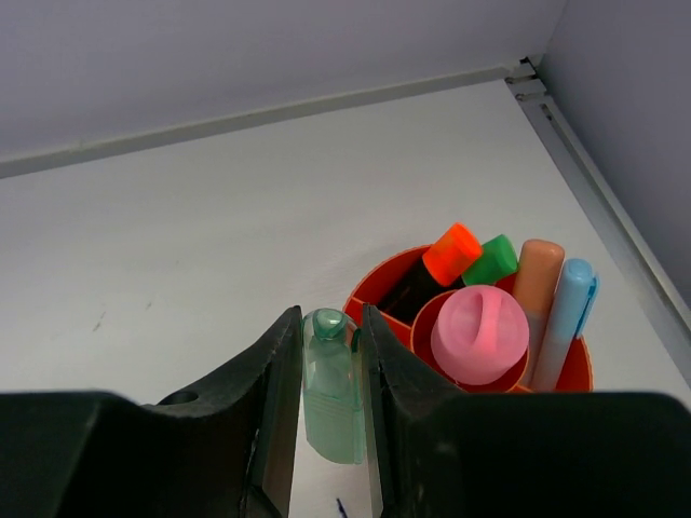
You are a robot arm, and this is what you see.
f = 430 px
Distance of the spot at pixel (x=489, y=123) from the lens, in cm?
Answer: Around 45.6 cm
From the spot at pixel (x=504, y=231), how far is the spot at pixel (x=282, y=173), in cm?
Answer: Around 22.2 cm
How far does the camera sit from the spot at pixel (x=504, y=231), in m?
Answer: Around 0.392 m
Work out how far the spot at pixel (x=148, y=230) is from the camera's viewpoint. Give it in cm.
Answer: Around 40.0 cm
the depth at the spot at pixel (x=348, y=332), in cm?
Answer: Around 14.5 cm
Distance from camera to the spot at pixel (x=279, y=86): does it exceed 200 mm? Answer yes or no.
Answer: Yes
